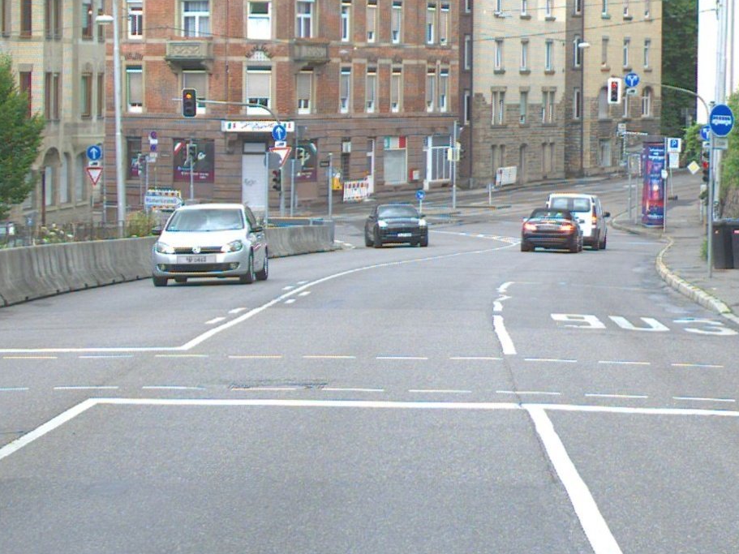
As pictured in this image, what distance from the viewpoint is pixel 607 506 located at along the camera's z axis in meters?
14.6

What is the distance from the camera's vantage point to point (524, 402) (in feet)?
71.4

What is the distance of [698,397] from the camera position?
74.7 ft

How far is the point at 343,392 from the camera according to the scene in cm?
2292

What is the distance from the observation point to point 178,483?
15.4 meters

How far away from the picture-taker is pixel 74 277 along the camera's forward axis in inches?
1817

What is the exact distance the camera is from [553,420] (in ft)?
65.9

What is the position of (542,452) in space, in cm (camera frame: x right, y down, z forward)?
(108, 109, 1741)

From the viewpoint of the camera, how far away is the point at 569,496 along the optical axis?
48.9ft

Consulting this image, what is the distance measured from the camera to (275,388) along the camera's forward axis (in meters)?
23.1
